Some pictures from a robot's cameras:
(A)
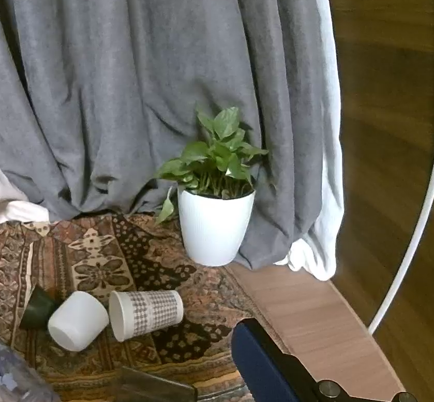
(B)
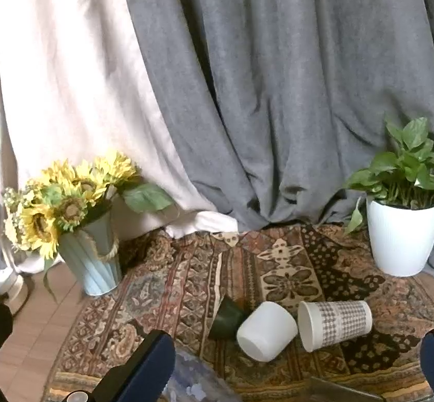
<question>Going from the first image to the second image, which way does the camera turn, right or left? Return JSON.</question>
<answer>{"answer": "left"}</answer>
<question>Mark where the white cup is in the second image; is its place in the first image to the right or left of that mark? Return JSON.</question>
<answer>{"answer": "left"}</answer>
